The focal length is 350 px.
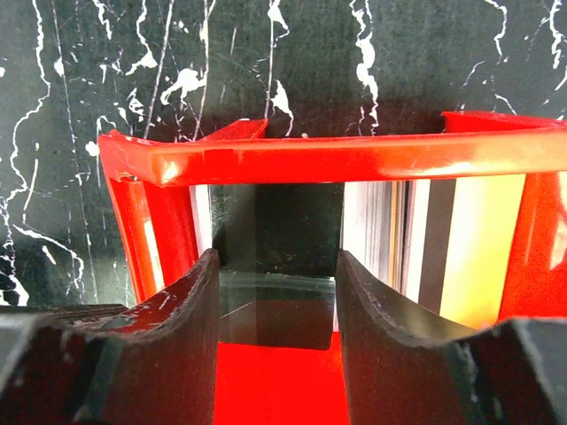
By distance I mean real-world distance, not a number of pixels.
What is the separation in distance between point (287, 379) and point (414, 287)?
7.2cm

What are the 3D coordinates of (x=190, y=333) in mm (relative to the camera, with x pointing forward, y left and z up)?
(85, 24, -29)

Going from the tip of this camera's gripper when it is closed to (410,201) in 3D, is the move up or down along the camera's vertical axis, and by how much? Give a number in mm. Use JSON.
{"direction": "up", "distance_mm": 25}

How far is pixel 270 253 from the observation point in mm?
142

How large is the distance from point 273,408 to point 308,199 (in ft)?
0.300

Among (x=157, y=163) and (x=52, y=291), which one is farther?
(x=52, y=291)

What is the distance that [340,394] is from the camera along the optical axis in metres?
0.153

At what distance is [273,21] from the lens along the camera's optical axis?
0.467 ft

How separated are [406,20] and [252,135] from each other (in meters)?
0.084

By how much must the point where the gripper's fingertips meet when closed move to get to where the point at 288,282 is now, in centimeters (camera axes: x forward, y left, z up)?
(-0.1, -0.2, -0.9)

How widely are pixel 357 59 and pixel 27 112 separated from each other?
0.149 metres

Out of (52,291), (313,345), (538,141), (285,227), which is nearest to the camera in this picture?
(538,141)

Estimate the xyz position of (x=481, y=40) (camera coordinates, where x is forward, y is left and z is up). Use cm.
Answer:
(14.4, -8.2, 7.4)

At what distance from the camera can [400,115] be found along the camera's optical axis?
6.08 inches

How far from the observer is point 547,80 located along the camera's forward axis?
14.9 cm

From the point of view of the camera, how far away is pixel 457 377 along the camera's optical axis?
0.162 feet

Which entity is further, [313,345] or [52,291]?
[52,291]

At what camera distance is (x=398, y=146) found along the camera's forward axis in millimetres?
80

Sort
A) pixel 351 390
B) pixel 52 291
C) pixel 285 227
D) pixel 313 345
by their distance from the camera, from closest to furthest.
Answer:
pixel 351 390 → pixel 285 227 → pixel 313 345 → pixel 52 291

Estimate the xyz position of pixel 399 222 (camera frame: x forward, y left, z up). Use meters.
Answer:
(0.142, -0.046, -0.003)

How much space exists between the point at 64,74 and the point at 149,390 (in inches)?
5.83

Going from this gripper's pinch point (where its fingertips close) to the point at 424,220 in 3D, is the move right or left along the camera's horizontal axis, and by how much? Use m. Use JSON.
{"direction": "right", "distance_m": 0.057}

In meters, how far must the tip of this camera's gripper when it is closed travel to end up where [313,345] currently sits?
0.045

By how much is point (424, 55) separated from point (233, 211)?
0.341 feet

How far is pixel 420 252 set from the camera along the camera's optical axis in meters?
0.146

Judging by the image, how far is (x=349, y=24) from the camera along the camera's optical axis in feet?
0.467

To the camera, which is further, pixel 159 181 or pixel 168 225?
pixel 168 225
